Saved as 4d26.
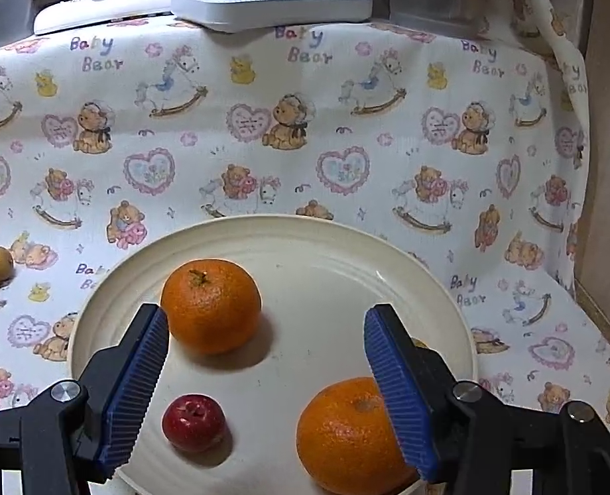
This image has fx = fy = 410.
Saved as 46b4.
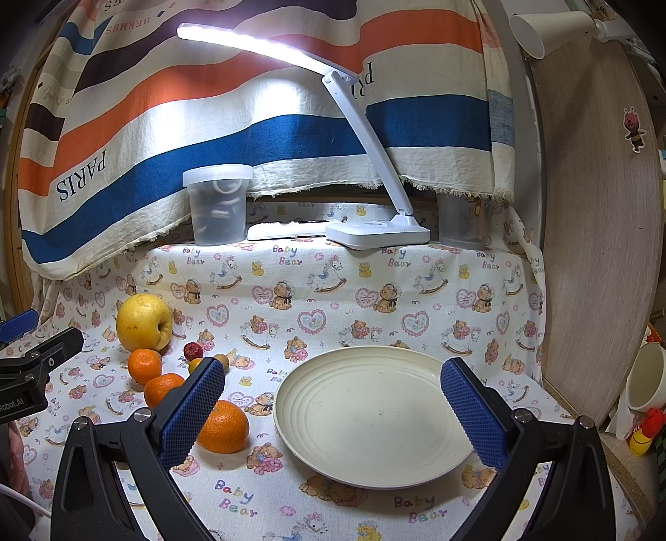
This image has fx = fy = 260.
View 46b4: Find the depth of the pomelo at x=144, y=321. 26.3 centimeters
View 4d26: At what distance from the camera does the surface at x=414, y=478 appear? 13.1 centimeters
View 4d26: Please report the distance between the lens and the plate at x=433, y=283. 22.2 centimeters
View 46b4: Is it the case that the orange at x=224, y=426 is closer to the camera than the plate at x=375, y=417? yes
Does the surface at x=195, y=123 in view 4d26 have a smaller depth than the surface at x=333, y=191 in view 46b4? yes
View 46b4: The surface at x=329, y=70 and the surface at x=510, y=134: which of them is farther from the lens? the surface at x=329, y=70
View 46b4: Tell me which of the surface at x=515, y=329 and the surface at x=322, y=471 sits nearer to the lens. the surface at x=322, y=471
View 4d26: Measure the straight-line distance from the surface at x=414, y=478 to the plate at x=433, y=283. 11.7 centimeters
